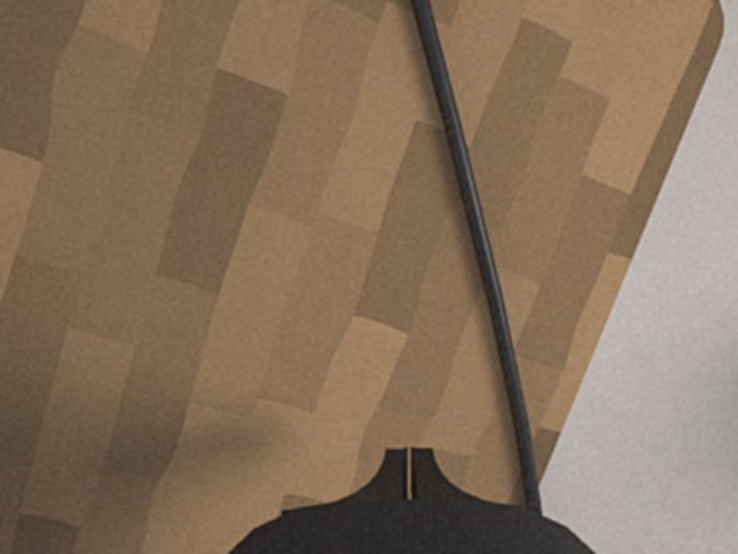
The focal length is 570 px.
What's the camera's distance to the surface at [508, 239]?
6.6 in
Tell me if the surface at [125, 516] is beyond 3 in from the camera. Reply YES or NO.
YES
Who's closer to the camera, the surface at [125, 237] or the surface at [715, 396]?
The surface at [125, 237]
